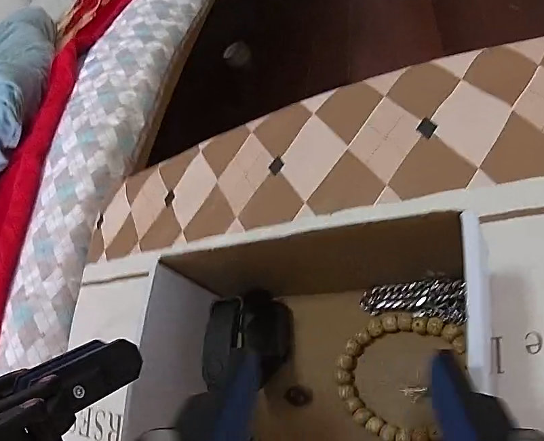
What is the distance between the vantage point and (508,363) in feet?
0.573

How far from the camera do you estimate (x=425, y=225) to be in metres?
0.170

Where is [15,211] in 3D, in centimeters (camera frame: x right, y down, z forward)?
(-38.2, -2.1, 53.5)

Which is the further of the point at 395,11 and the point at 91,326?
the point at 395,11

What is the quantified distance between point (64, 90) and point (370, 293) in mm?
677

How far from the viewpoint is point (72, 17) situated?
136.8 centimetres

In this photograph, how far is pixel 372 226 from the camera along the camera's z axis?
179 millimetres

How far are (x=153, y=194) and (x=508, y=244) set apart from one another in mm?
327

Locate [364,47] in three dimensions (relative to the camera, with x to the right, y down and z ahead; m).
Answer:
(0.239, -0.484, 1.069)

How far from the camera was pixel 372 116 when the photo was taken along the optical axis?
0.300 meters

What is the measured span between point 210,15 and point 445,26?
1.183m

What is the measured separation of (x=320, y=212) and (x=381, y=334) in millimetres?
99

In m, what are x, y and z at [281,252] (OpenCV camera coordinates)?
(0.005, 0.016, 0.213)

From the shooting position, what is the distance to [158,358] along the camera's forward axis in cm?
22.9

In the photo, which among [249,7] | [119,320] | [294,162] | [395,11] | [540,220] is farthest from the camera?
[249,7]

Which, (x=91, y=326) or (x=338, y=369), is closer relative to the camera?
(x=338, y=369)

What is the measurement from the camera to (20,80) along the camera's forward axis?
64.8 centimetres

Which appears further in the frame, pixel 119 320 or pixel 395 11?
pixel 395 11

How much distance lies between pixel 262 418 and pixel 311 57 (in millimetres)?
1117

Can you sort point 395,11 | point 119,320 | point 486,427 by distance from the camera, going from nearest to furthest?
point 486,427 → point 119,320 → point 395,11

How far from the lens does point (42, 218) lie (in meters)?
0.528

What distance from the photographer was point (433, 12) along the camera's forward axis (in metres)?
0.999

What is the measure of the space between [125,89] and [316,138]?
0.454 metres
